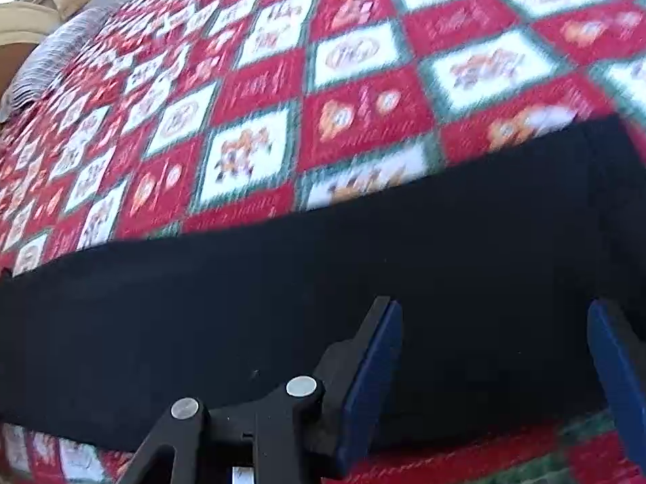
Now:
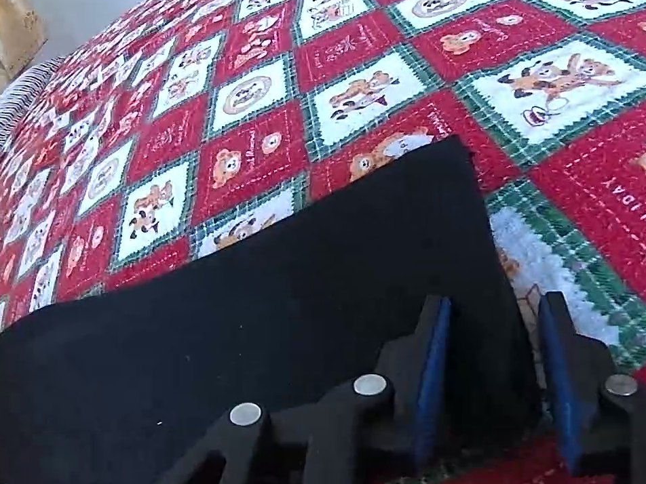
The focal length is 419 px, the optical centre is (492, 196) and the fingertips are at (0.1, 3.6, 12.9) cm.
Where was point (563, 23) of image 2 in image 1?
out of view
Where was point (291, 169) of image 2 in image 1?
[416, 128]
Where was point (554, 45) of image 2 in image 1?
out of view
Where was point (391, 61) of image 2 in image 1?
[513, 40]
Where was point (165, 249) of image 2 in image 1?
[263, 194]
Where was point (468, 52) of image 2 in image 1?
[594, 42]
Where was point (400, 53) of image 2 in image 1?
[522, 34]
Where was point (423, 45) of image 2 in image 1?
[545, 30]
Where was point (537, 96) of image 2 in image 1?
out of view
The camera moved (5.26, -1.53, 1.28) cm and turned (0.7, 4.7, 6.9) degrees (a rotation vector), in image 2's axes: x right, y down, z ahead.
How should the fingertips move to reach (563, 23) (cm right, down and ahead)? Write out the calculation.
In image 1: out of view, so can't triangulate
Depth by eye ≈ 26.8 cm
Right of the camera ≈ 4.9 cm
Down from the camera ≈ -11.9 cm
Offset = (right, down, depth) - fingertips = (4.9, -11.9, 26.8) - (0.1, 3.6, 12.9) = (4.8, -15.5, 13.9) cm
If I closed now, would that point be between the fingertips? no
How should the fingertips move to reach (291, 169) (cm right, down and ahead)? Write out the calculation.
In image 1: (416, 128)
Lens distortion: too large to triangulate
Depth by eye ≈ 23.6 cm
Right of the camera ≈ -12.4 cm
Down from the camera ≈ -1.6 cm
Offset = (right, down, depth) - fingertips = (-12.4, -1.6, 23.6) - (0.1, 3.6, 12.9) = (-12.5, -5.2, 10.7) cm
If I closed now, would that point be between the fingertips? no
